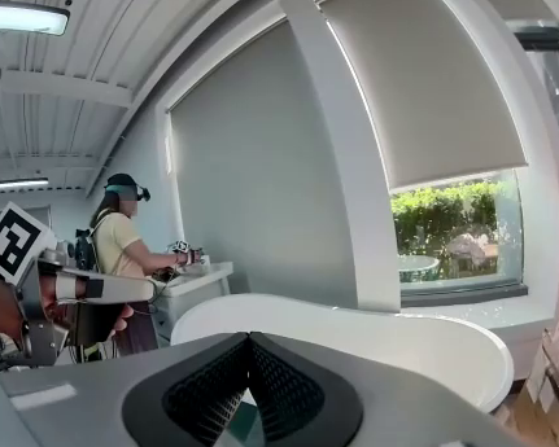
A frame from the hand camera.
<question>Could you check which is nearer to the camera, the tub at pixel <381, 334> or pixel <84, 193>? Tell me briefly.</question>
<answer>Closer: the tub at pixel <381, 334></answer>
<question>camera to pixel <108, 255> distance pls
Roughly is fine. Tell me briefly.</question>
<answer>Roughly 31 inches from the viewpoint.</answer>
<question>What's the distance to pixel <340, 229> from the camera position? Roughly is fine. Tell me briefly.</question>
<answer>42 inches or so.</answer>
